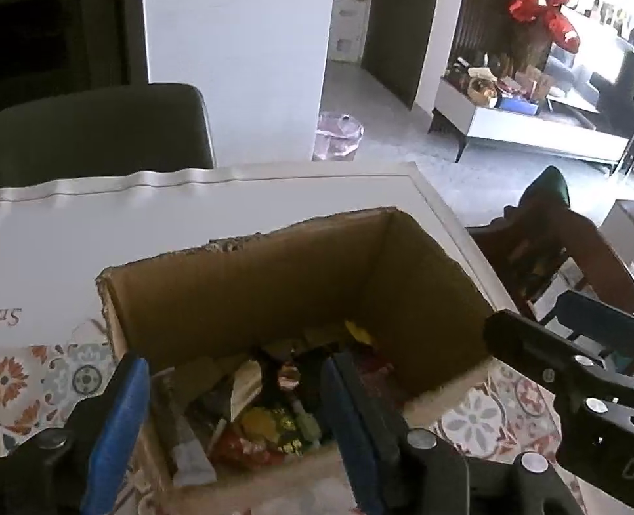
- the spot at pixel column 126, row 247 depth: 438 millimetres
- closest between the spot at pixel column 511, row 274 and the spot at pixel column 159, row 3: The spot at pixel column 511, row 274
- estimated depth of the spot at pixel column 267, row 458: 285 millimetres
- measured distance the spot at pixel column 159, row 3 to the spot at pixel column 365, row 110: 1836 millimetres
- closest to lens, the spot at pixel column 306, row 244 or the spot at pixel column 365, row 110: The spot at pixel column 306, row 244
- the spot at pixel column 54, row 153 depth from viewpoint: 496 millimetres
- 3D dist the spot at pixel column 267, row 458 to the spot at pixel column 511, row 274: 572 millimetres
